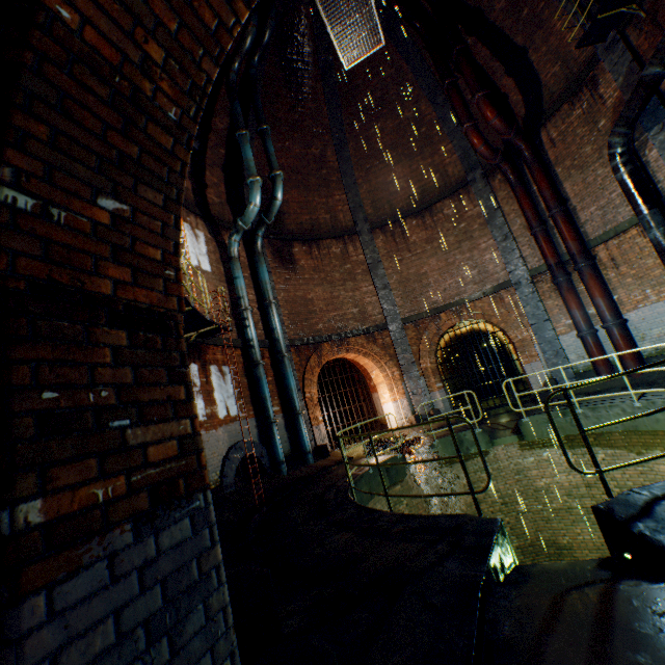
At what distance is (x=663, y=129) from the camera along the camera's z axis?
29.3ft

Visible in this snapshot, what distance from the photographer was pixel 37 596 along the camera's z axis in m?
1.03

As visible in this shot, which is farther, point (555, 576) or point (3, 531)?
point (555, 576)

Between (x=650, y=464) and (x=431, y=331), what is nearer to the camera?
(x=650, y=464)

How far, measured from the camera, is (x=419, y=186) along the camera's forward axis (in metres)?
16.0

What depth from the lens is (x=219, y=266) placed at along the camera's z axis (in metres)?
12.1

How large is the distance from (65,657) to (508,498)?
40.0 ft

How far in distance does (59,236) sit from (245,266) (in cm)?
1228

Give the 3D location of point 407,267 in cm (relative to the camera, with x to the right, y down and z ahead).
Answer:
(357, -308, 1577)

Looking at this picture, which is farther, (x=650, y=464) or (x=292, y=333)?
(x=292, y=333)

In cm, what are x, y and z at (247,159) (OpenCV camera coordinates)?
(-296, -606, 1164)

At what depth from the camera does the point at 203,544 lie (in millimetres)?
1633

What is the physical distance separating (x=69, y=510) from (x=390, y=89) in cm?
1867

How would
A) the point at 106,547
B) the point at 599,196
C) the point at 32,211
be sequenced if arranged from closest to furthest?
1. the point at 106,547
2. the point at 32,211
3. the point at 599,196

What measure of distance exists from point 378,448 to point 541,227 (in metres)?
10.6

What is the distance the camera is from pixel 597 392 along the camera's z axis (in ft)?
34.8

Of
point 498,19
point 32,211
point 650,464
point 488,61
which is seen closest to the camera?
point 32,211

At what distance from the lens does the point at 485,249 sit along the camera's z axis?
14.3 metres

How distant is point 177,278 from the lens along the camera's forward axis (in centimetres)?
201

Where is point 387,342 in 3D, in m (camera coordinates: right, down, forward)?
(2.48, 0.45, 15.09)

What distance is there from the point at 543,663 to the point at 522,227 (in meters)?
14.3

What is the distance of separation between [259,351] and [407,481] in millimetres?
6356

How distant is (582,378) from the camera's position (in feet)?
39.5
